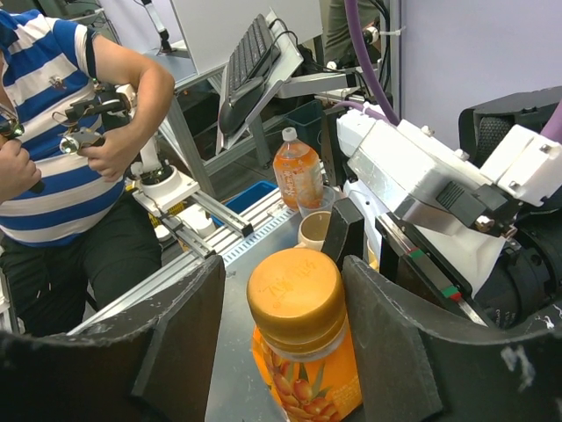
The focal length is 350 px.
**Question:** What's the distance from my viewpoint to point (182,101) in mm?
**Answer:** 2663

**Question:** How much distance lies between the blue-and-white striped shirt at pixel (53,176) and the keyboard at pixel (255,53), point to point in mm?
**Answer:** 582

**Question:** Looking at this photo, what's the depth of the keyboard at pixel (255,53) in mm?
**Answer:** 593

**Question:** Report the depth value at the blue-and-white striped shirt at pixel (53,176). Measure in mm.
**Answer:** 815

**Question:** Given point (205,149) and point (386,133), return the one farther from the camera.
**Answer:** point (205,149)

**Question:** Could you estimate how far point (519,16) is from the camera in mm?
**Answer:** 447

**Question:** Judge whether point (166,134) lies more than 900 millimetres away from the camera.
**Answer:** Yep.

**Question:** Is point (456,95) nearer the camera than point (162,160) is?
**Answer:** Yep.

